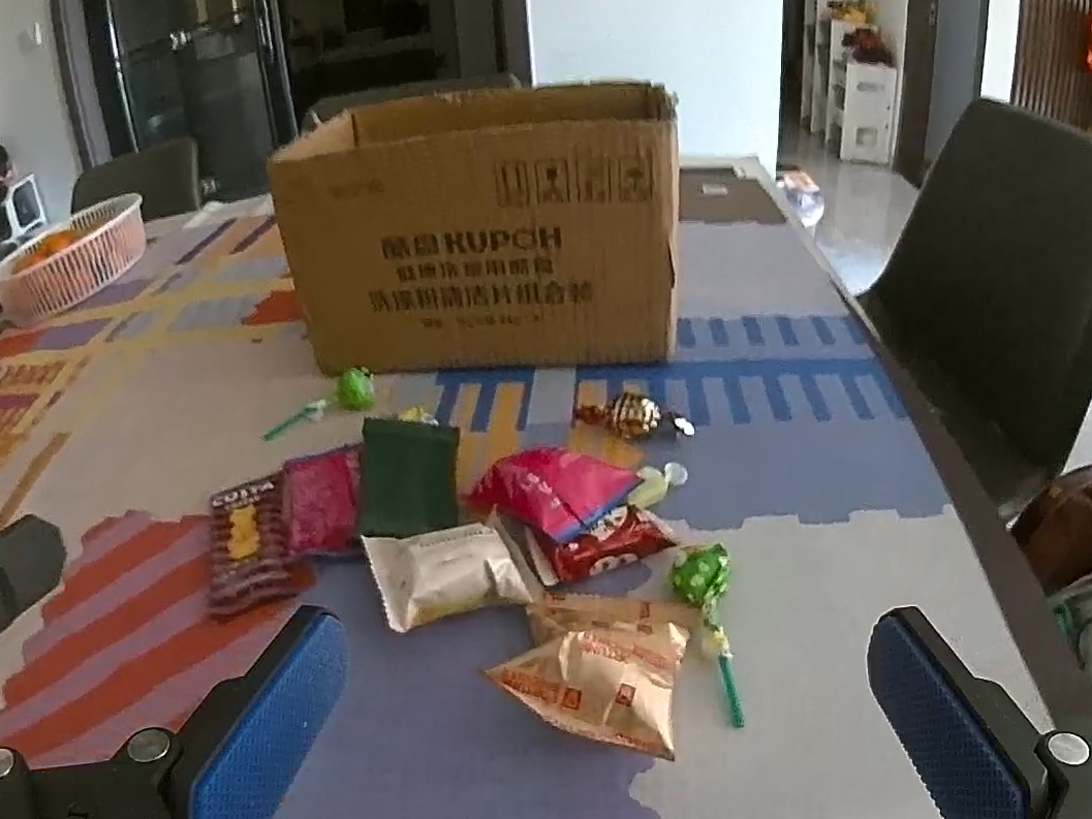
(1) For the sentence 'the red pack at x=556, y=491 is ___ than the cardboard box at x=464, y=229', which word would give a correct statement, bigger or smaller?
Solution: smaller
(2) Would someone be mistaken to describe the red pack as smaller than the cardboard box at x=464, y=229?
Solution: no
